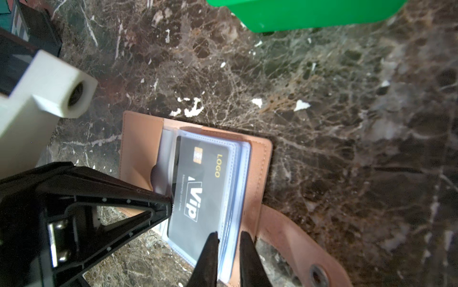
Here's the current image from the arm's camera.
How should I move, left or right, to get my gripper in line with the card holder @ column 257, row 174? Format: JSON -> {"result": "right"}
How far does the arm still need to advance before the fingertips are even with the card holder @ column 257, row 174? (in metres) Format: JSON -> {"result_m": 0.026}
